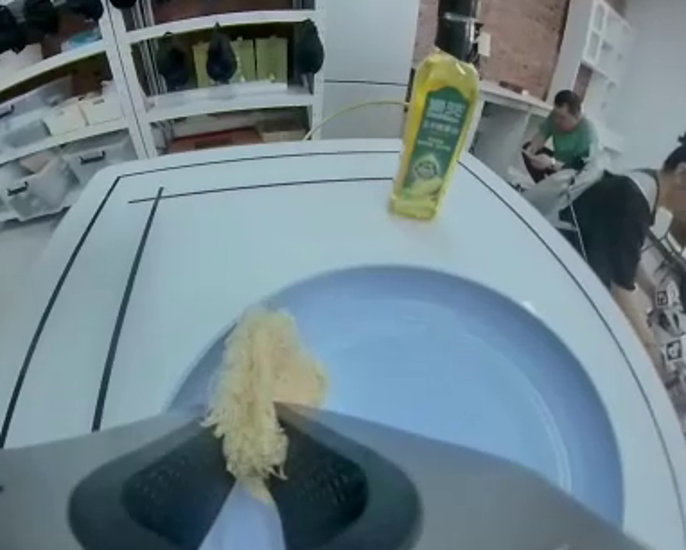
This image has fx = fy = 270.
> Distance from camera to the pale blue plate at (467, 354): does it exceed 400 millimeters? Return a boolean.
False
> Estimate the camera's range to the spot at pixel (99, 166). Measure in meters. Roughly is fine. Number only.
1.10
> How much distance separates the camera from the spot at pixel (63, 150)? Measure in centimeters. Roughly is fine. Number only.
98
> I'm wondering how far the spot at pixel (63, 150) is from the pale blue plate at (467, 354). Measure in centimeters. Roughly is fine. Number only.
208
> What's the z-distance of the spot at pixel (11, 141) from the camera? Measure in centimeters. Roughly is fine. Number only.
71
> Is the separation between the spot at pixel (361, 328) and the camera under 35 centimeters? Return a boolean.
True
